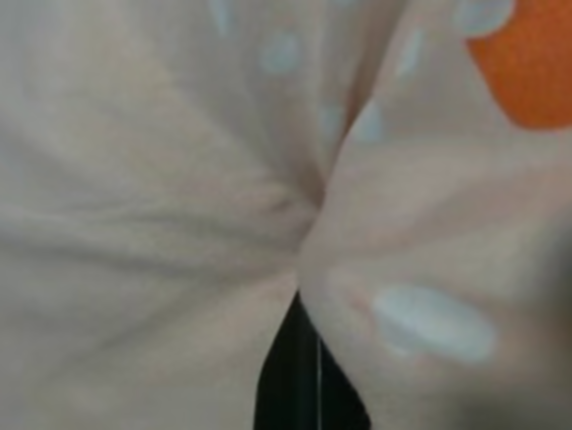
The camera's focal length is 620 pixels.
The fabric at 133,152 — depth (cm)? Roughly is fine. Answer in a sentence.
I'd say 11 cm.

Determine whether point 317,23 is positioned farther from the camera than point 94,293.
No.

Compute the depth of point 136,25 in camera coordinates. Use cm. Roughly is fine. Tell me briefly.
Roughly 11 cm from the viewpoint.

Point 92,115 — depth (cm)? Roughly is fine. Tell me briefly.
Roughly 11 cm.

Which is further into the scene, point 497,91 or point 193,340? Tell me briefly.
Farther: point 193,340

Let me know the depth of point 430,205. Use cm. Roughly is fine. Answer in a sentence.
The depth is 6 cm.

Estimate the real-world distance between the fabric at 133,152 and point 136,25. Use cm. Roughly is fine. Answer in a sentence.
It comes to 2 cm.

